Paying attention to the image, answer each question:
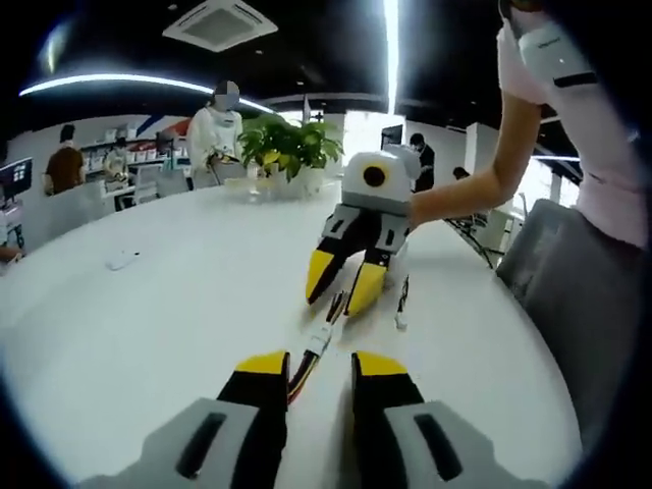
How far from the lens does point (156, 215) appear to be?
0.513 m

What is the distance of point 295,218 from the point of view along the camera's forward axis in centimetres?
50.7

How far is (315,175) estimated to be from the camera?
0.724 m

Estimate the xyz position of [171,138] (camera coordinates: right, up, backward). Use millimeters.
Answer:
(-2997, 2249, -2974)

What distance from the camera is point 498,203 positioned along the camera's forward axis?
11.61 inches

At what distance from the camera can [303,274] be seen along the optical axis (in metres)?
0.263

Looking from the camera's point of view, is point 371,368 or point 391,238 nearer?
point 371,368

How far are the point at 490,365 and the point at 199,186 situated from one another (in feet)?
5.340

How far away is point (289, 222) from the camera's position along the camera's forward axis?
47.5cm

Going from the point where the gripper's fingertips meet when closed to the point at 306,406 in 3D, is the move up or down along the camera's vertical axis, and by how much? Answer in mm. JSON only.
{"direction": "down", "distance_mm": 45}

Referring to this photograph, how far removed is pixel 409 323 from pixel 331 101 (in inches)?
239.56

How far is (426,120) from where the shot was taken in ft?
14.385

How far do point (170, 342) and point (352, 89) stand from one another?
539.1 centimetres

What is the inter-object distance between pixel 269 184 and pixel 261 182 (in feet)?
0.102

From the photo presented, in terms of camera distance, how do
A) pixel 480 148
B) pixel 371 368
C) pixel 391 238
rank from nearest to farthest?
pixel 371 368
pixel 391 238
pixel 480 148

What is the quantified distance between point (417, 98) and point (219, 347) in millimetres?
5390

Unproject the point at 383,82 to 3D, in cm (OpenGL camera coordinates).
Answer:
(123.5, 355.2, -330.4)

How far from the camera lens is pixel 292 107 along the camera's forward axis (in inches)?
194.83

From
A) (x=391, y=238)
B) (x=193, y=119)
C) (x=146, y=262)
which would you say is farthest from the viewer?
(x=193, y=119)

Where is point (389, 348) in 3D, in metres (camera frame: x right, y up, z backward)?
(0.053, -0.079, -0.157)

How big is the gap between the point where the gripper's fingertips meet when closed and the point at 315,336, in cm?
4.4

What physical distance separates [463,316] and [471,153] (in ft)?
18.664

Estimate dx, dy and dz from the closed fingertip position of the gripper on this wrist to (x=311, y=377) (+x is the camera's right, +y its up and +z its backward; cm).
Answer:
(-0.6, -3.5, -0.6)

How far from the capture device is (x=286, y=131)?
0.626 metres

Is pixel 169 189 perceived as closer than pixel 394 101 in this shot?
Yes

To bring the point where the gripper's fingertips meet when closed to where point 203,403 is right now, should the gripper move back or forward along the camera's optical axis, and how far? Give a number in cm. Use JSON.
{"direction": "back", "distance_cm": 7.4}

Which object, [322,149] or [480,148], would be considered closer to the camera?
[322,149]
